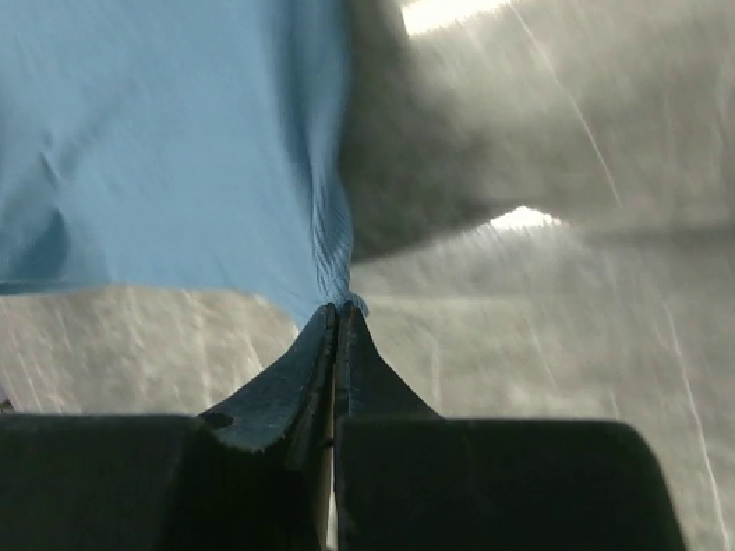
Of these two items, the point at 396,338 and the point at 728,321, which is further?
the point at 396,338

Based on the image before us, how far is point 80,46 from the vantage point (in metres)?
0.268

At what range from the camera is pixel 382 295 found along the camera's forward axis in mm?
222

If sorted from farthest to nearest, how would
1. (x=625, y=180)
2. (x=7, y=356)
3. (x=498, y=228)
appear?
(x=7, y=356), (x=498, y=228), (x=625, y=180)

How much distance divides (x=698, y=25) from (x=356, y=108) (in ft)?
0.343

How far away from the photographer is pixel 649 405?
0.569 feet

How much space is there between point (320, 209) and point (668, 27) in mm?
116

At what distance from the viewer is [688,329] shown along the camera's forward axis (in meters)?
0.156

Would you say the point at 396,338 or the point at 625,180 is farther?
the point at 396,338

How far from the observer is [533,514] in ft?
0.101

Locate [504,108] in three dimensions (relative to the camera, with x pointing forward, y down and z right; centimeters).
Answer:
(16.0, -5.0, 4.0)

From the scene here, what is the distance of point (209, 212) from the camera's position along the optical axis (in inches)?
10.27

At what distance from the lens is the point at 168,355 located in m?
0.365

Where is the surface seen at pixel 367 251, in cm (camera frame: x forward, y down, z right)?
(21.8, -1.0, 0.0)

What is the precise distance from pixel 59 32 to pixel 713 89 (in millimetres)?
295

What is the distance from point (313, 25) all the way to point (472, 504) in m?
0.180

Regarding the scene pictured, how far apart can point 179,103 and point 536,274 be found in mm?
171

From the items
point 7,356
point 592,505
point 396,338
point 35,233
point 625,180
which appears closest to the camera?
point 592,505

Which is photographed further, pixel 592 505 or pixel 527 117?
pixel 527 117

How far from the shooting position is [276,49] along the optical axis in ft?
0.616

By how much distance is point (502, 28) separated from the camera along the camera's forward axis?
15.0 cm

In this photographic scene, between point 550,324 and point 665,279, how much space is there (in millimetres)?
40

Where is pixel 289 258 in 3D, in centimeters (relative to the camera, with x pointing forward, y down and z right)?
(23.8, -0.7, -3.4)
